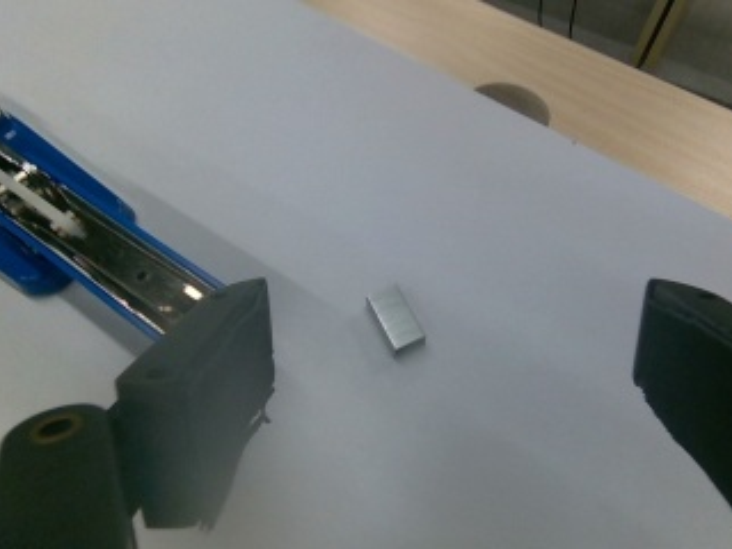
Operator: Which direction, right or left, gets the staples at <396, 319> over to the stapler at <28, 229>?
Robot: Left.
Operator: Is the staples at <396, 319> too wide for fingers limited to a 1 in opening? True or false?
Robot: False.
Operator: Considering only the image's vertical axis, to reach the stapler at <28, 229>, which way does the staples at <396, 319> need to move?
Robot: Up.
